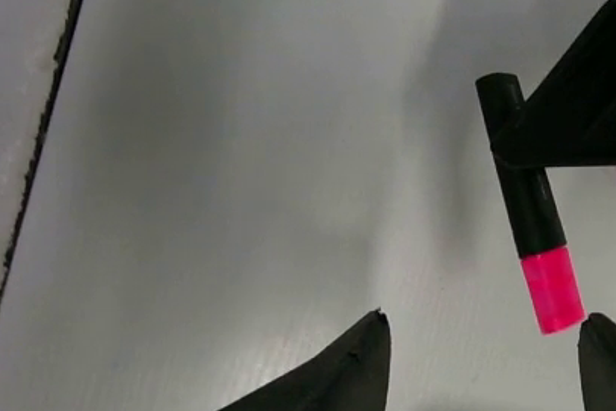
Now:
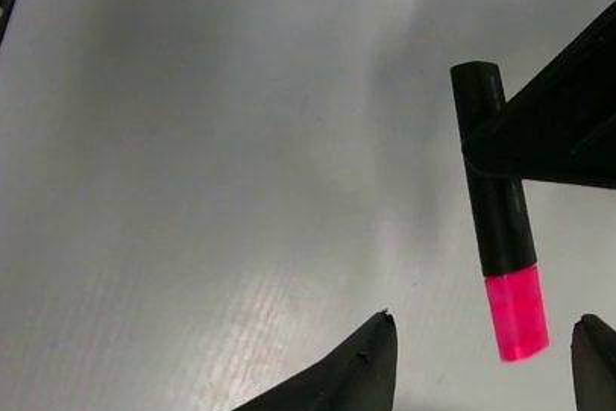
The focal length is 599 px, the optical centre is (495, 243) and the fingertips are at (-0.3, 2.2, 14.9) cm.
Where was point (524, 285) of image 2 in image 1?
[556, 264]
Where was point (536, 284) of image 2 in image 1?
[567, 263]
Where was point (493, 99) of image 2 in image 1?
[514, 103]
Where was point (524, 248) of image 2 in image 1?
[553, 231]
